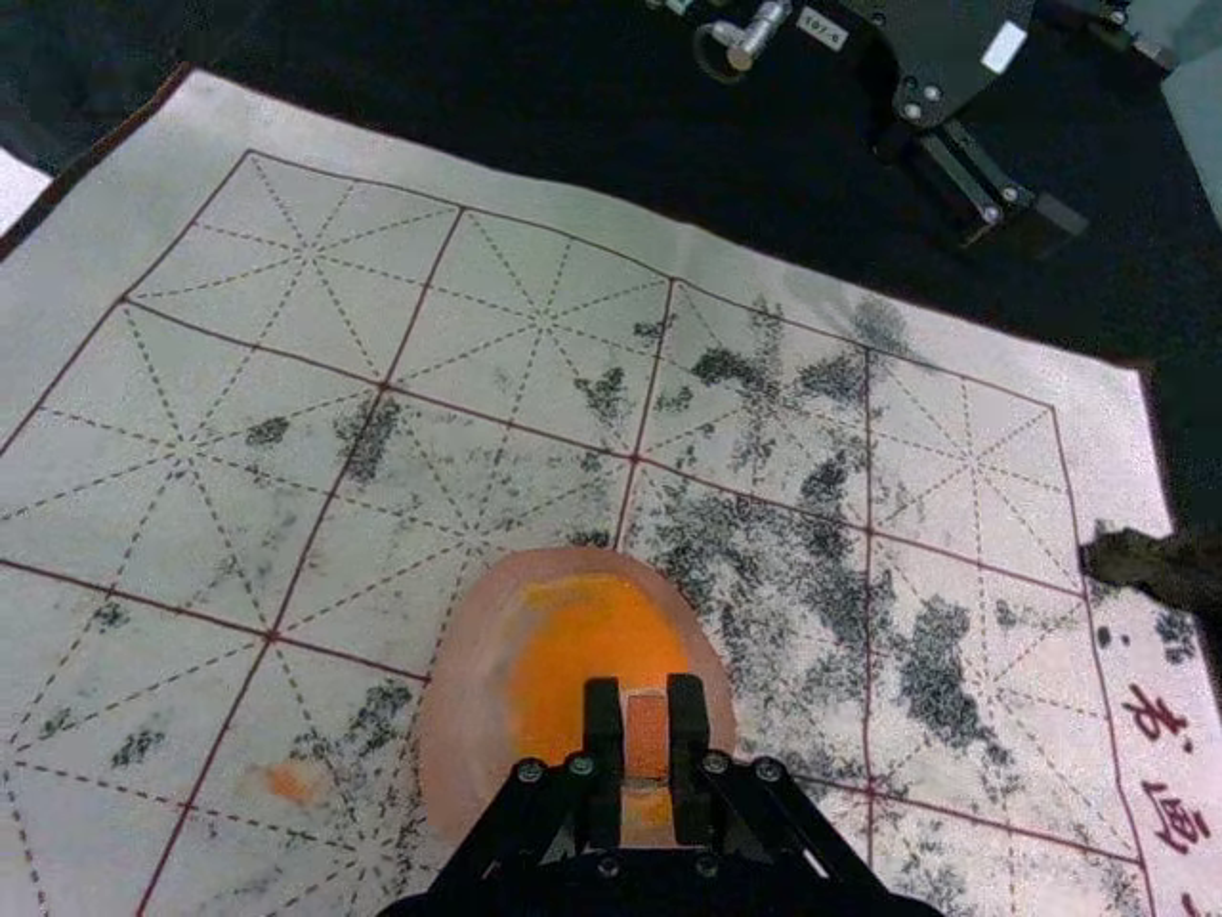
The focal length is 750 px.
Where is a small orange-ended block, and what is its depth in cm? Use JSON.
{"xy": [646, 730], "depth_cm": 15.4}
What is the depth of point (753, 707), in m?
0.251
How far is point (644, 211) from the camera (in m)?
0.360
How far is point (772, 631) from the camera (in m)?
0.267
